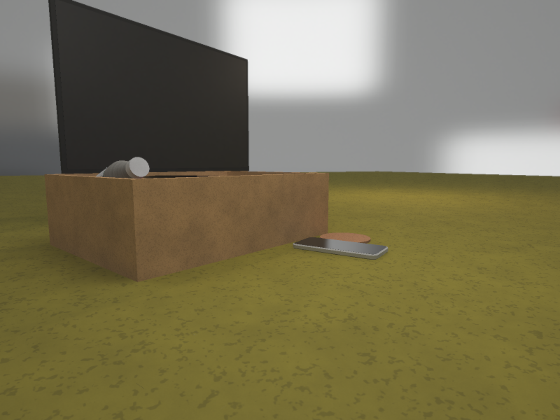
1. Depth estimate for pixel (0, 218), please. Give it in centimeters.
92.5 cm.
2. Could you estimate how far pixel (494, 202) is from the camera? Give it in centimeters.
130.1 cm.
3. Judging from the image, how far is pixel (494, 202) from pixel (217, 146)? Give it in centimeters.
99.5 cm.
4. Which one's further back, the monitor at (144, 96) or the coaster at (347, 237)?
The monitor.
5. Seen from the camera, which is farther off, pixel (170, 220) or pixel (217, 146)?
Pixel (217, 146).
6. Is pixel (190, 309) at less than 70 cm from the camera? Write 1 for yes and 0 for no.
1
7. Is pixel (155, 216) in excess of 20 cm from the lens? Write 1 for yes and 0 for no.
1
